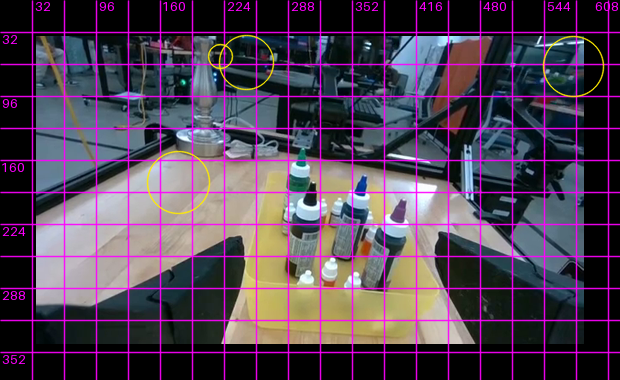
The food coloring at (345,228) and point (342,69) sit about 42.9cm from each other.
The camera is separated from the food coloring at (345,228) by 35.7cm.
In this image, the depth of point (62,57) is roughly 402.2cm.
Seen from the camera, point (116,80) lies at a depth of 390.8cm.
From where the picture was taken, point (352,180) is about 66.0cm away.
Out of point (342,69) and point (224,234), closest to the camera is point (224,234).
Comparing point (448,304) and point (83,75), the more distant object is point (83,75).
